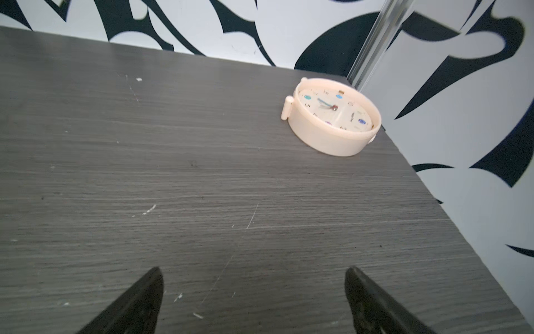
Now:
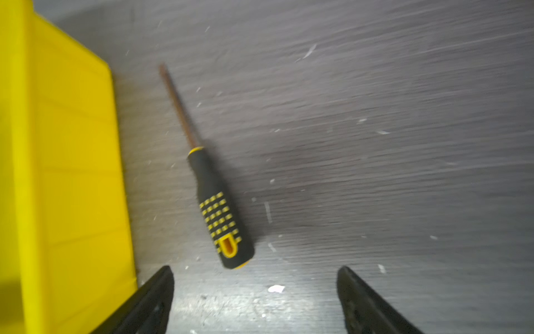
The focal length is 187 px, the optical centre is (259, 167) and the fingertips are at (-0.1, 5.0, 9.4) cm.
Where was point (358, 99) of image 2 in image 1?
[182, 268]
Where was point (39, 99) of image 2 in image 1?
out of view
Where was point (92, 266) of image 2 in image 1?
out of view
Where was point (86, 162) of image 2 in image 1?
out of view
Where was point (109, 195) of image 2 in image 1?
out of view
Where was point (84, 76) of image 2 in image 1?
out of view
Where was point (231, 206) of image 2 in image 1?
out of view
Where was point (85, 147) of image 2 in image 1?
out of view
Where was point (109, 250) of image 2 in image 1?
out of view
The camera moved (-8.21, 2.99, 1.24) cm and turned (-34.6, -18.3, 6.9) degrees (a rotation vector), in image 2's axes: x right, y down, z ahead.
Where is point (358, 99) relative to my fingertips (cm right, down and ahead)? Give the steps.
In image 1: (182, 268)
Lens distortion: small
Corrected for the turn = (182, 268) rotated by (34.6, 18.3, -6.9) degrees = (256, 147)
Disparity in x = 256 − 358 = -102 px
Pixels from centre = 256 − 259 = -3 px
Depth = (focal length × move right − pixels from centre × move ahead) / disparity = (187 × (-8.21) − (-3) × 1.24) / (-102) = (-1535.27 − (-3.72)) / (-102) = -1531.55 / (-102) = 15.0 cm
Right of the camera ≈ 7.9 cm
Down from the camera ≈ -5.2 cm
From the fingertips = (right, down, depth) − fingertips = (7.9, -5.2, 15.0) − (-0.1, 5.0, 9.4) = (8.0, -10.2, 5.6) cm
Is that point where the fingertips would close? no
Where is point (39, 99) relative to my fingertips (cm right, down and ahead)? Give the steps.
In image 1: out of view, so can't triangulate
Depth ≈ 12.4 cm
Right of the camera ≈ -14.6 cm
Down from the camera ≈ -4.3 cm
From the fingertips = (right, down, depth) − fingertips = (-14.6, -4.3, 12.4) − (-0.1, 5.0, 9.4) = (-14.5, -9.3, 3.0) cm
Is that point where the fingertips would close? no
